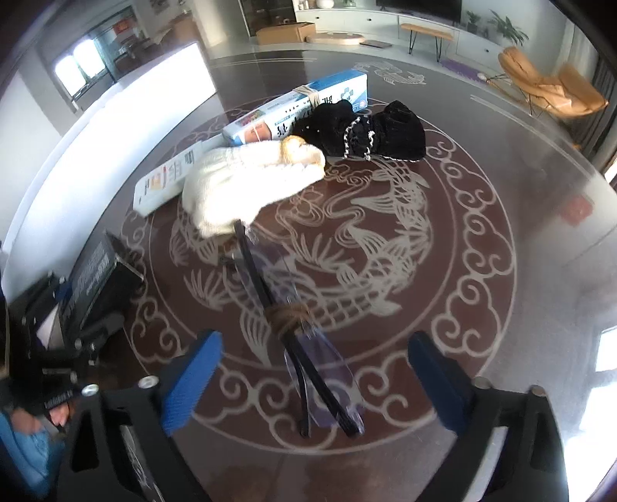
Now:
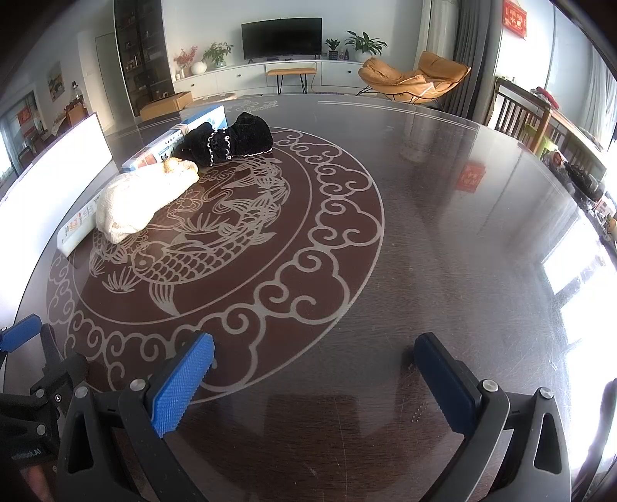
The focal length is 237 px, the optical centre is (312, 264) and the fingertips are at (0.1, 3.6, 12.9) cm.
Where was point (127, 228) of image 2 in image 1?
[222, 229]
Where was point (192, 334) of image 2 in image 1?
[279, 393]
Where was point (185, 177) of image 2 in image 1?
[307, 174]
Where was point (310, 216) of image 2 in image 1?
[443, 296]
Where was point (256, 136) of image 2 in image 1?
[408, 142]
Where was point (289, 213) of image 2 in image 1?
[422, 281]
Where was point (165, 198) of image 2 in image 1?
[277, 196]
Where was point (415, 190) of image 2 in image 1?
[546, 289]
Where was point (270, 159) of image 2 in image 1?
[416, 176]
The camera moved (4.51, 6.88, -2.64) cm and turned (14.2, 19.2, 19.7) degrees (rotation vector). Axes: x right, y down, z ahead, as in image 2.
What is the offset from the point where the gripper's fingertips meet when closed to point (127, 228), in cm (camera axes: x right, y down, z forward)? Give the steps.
Match in image 1: (222, 229)
Lens distortion: too large to triangulate
Depth ≈ 14.7 cm
Right of the camera ≈ -14.9 cm
Down from the camera ≈ -2.9 cm
From the fingertips = (right, down, depth) - fingertips = (-14.9, -2.9, 14.7) - (0.1, 3.6, 12.9) = (-15.0, -6.5, 1.8) cm
Between the fingers? no
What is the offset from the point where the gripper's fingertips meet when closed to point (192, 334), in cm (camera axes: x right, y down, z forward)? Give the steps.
Match in image 1: (279, 393)
Lens distortion: significant, but it mostly cancels in the depth
Corrected for the turn = (279, 393) rotated by (-14.2, -19.2, -19.7) degrees = (250, 520)
Parallax in y = 520 - 334 = 186 px
Pixels from centre = 520 - 264 = 256 px
Depth = (focal length * move down - pixels from centre * move ahead) / parallax = (237 * 6.88 - 256 * (-2.64)) / 186 = (1630.56 - (-675.84)) / 186 = 2306.4 / 186 = 12.4 cm
Right of the camera ≈ -7.1 cm
Down from the camera ≈ 4.2 cm
From the fingertips = (right, down, depth) - fingertips = (-7.1, 4.2, 12.4) - (0.1, 3.6, 12.9) = (-7.2, 0.6, -0.5) cm
Between the fingers? no
